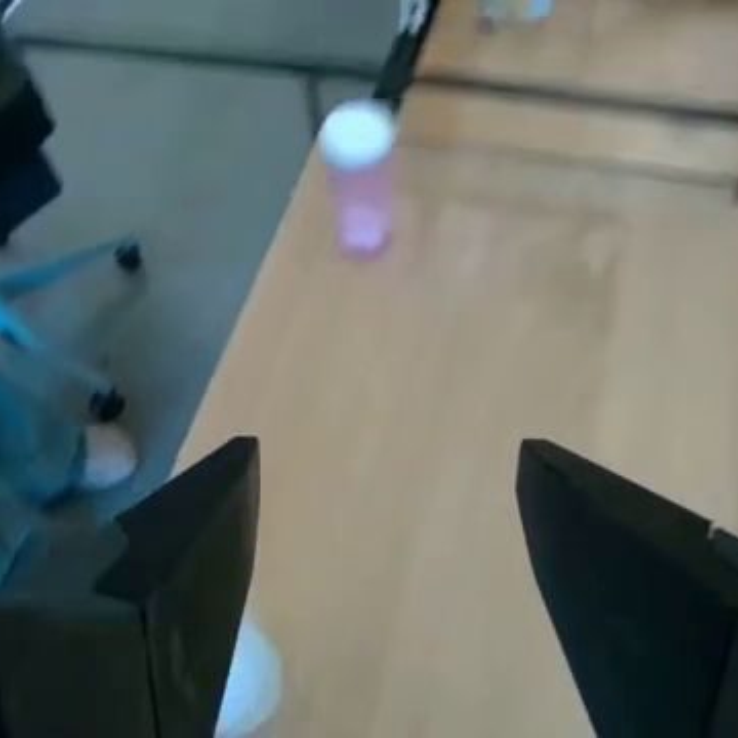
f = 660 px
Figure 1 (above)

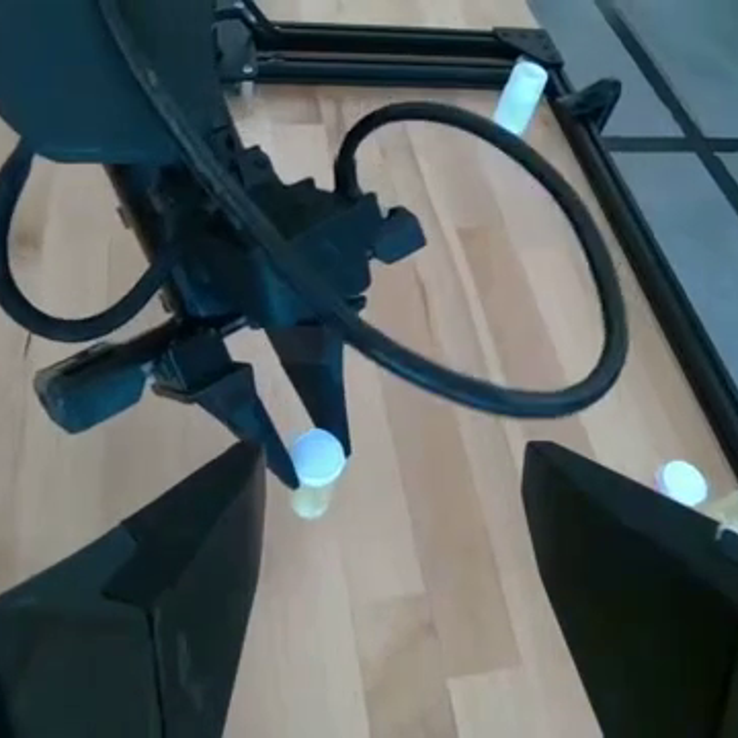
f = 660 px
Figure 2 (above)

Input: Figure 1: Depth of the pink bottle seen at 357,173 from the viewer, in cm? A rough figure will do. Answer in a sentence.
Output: The pink bottle seen at 357,173 is at a depth of 25cm.
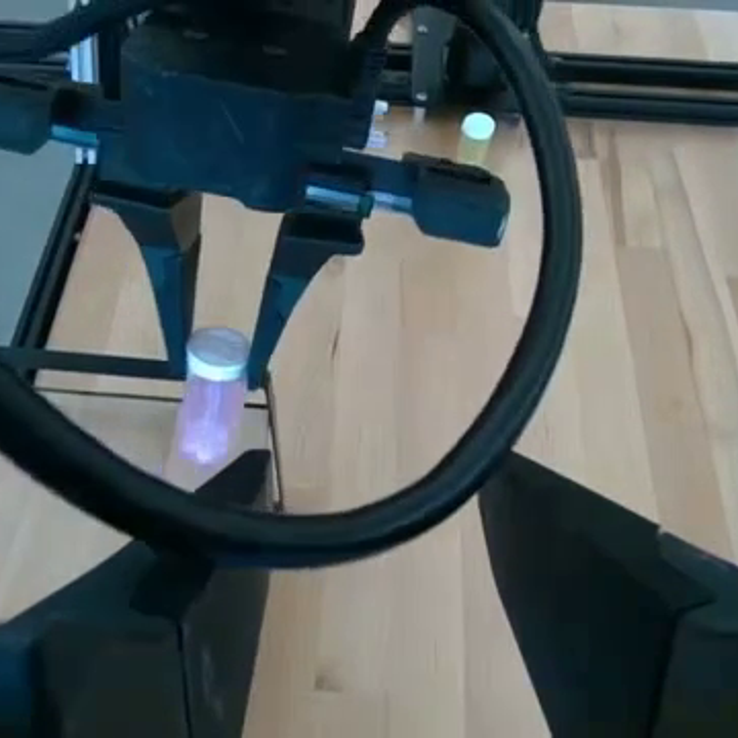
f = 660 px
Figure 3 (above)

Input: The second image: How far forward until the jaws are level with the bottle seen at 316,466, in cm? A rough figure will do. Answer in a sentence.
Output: The remaining forward travel before the fingers are even with the bottle seen at 316,466 is 17cm.
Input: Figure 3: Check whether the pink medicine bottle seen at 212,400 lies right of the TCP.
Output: no
